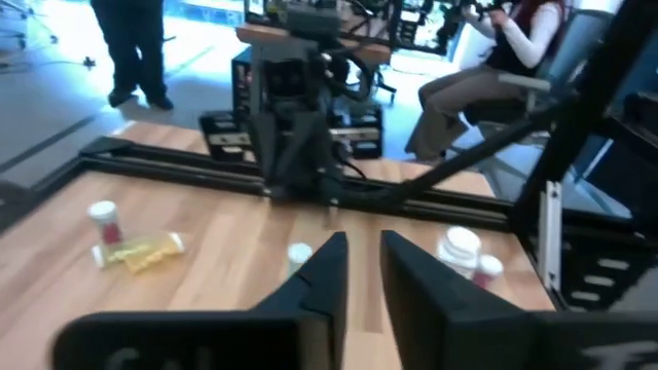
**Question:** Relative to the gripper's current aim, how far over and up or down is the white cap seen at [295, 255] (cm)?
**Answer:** 5.3 centimetres to the left and 14.4 centimetres down

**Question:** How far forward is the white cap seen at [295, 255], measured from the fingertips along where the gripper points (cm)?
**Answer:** roughly 23.0 centimetres

